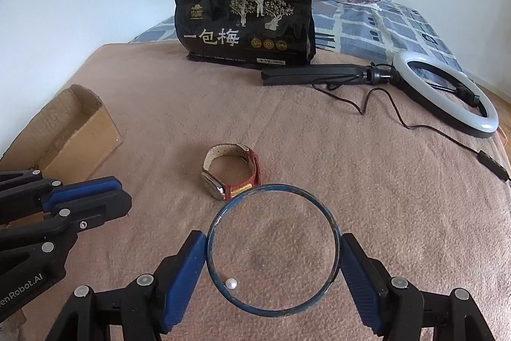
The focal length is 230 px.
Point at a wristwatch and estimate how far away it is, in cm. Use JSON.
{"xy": [217, 189], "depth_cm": 20.7}
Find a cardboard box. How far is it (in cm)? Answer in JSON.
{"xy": [82, 132], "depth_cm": 20.1}
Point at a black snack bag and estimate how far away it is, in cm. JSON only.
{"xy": [241, 22], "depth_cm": 30.4}
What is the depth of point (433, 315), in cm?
5.7
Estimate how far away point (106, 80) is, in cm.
37.4
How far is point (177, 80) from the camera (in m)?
0.348
